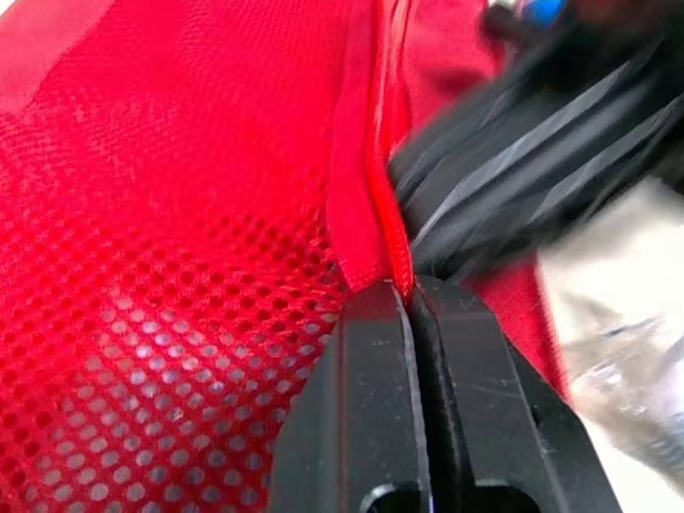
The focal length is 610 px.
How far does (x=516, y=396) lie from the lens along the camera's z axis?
6.4 cm

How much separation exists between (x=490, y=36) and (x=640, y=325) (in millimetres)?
98

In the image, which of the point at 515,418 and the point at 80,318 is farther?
the point at 80,318

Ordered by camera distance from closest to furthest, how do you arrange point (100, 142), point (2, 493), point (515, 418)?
1. point (515, 418)
2. point (2, 493)
3. point (100, 142)

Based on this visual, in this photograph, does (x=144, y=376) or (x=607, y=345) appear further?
(x=607, y=345)

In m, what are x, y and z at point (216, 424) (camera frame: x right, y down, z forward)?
(-0.020, 0.027, 0.100)

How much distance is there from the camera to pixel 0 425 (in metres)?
0.101

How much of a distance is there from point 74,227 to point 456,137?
7.9 centimetres

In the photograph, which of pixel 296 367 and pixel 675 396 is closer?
pixel 296 367

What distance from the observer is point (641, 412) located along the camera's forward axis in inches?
6.55

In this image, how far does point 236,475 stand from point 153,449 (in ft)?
0.047

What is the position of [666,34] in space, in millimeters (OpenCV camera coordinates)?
(61, -42, 111)

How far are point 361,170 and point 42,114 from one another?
0.088m

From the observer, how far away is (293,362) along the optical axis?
0.349 ft

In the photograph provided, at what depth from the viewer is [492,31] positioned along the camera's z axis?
0.516 ft

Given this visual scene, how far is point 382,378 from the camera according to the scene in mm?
66

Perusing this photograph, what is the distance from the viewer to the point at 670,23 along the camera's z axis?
0.359ft

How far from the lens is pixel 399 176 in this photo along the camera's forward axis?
106 mm

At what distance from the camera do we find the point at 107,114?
14.8 centimetres

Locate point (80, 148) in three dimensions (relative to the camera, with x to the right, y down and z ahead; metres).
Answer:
(-0.061, -0.025, 0.140)

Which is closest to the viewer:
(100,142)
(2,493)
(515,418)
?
(515,418)

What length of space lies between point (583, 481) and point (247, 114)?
11.3 cm

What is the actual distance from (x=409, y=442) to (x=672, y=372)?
0.478ft
